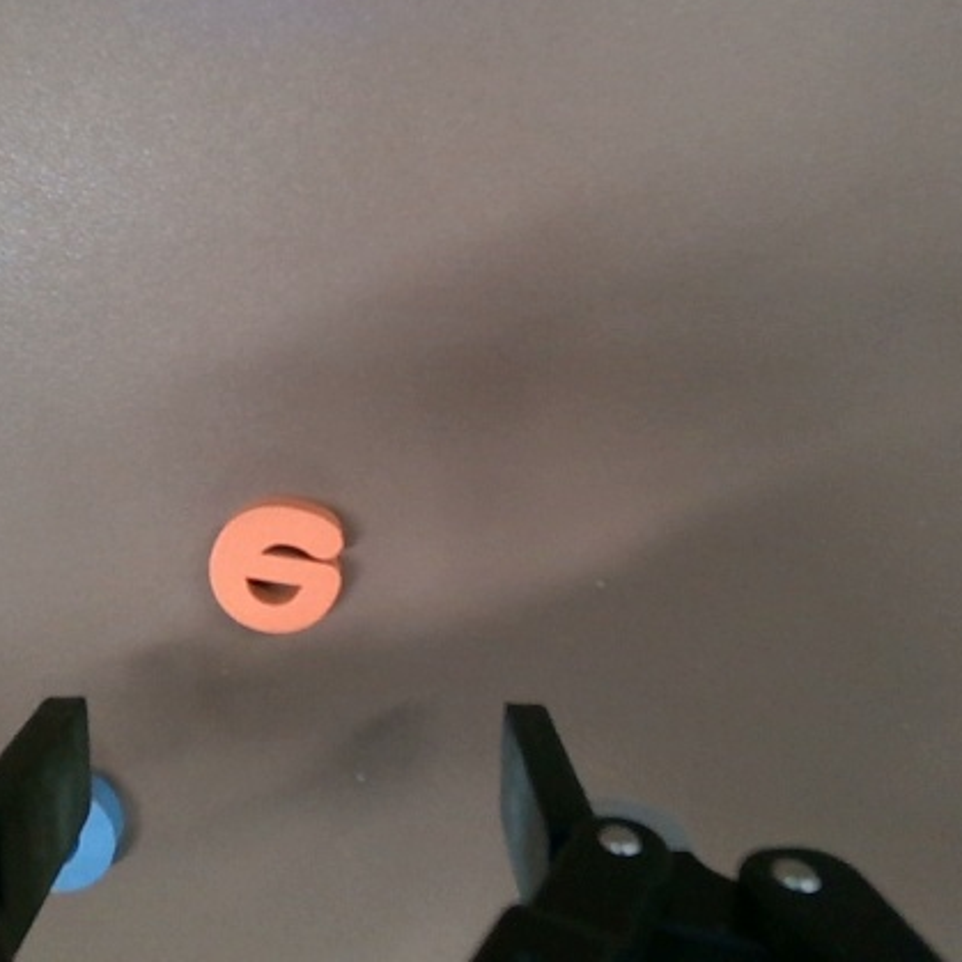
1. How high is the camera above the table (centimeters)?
17.1 centimeters.
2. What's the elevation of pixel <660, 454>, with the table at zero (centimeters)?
0.0 centimeters.
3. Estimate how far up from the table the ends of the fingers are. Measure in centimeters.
1.8 centimeters.
